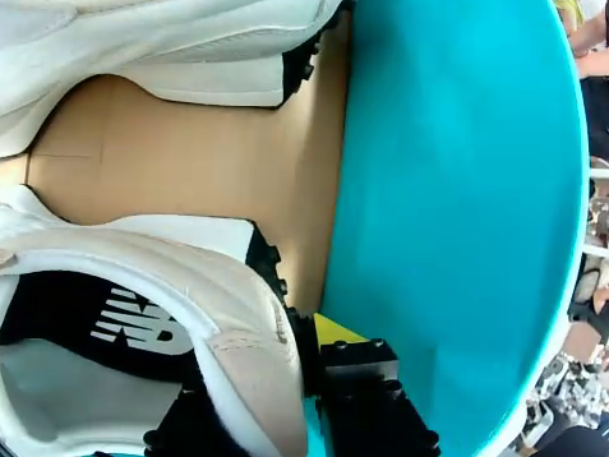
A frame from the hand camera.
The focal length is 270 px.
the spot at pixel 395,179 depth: 10.8 centimetres
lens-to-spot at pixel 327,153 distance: 15.7 centimetres
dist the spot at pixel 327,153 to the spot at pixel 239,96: 6.2 centimetres
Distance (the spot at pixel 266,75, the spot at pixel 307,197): 7.2 centimetres
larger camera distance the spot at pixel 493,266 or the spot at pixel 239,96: The spot at pixel 239,96
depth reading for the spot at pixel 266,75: 11.3 centimetres
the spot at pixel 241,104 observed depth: 13.2 centimetres
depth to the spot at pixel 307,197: 15.7 centimetres
